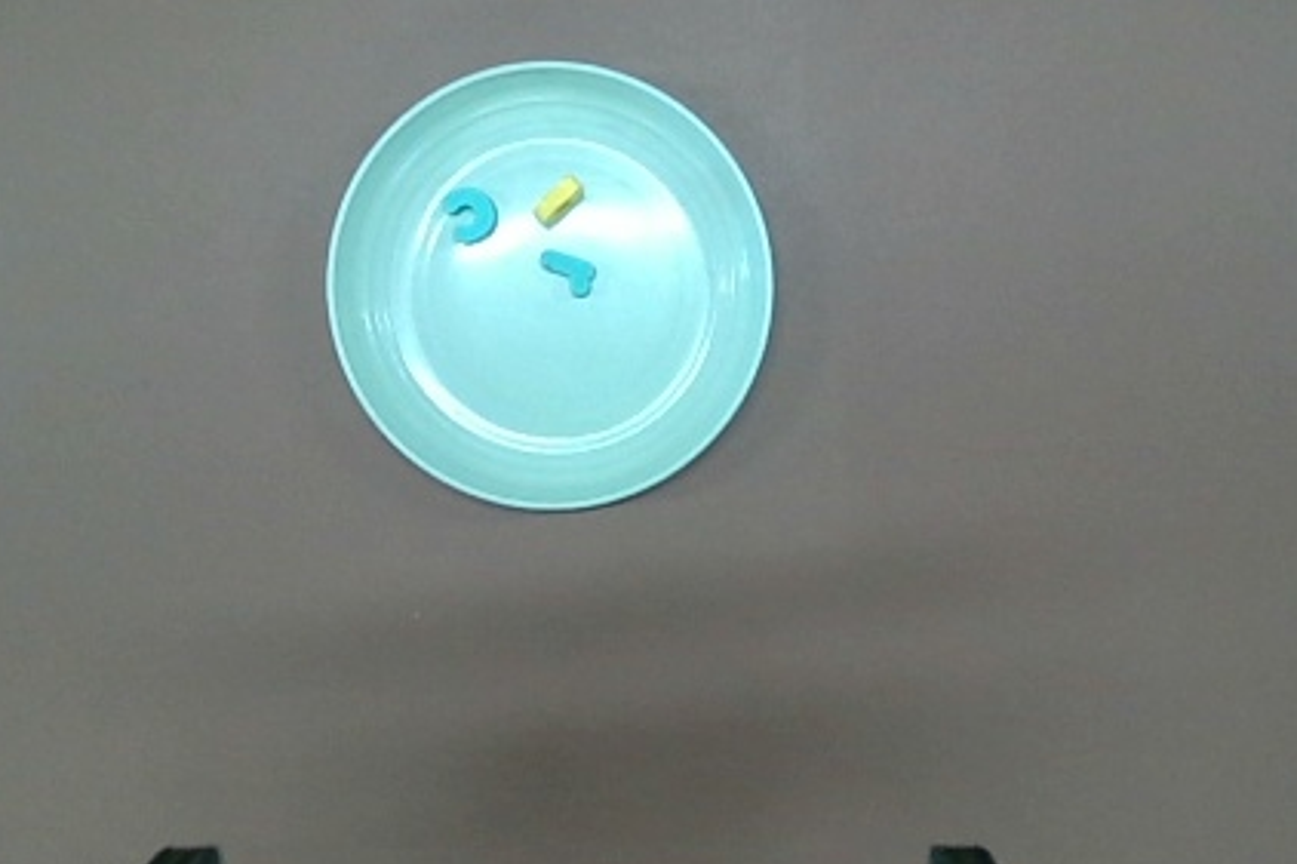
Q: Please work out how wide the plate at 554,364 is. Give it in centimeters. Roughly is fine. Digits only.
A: 20
